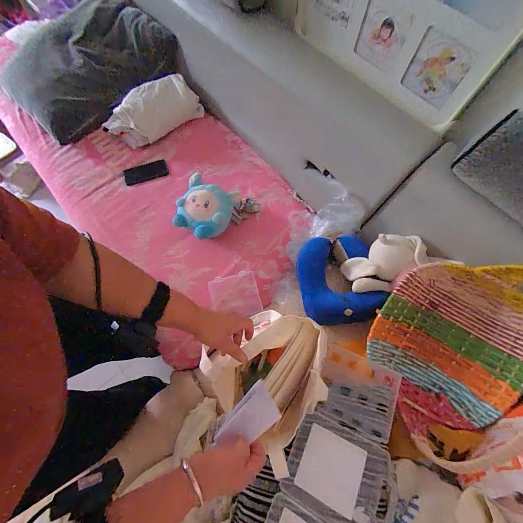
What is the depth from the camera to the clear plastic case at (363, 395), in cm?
57.2
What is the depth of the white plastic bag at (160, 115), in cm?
100.2
